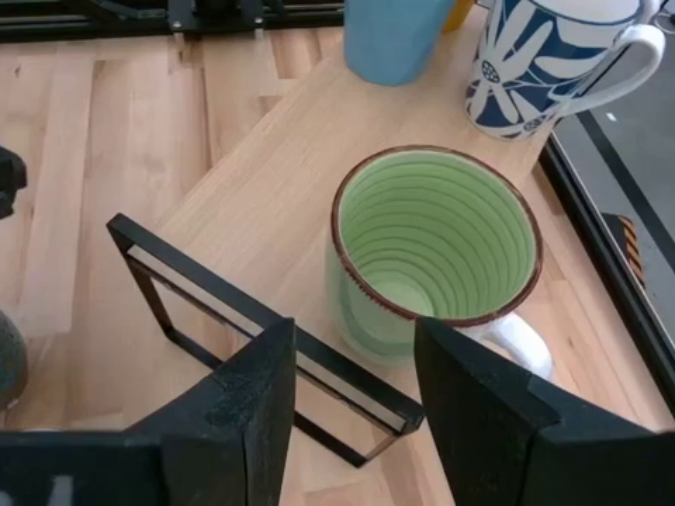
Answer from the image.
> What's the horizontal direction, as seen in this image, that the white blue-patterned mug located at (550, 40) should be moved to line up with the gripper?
left
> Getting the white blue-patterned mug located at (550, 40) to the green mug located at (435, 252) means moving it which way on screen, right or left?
left
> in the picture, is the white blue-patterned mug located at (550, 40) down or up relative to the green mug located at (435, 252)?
up
